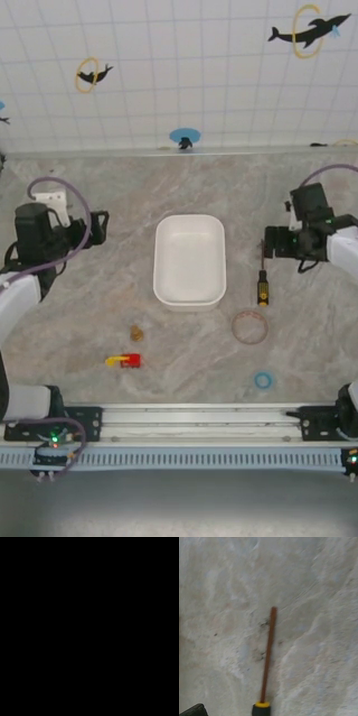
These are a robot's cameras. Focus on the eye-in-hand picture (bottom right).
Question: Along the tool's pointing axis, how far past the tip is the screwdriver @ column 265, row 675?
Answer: about 0.084 m

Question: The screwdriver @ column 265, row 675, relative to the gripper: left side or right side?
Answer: left

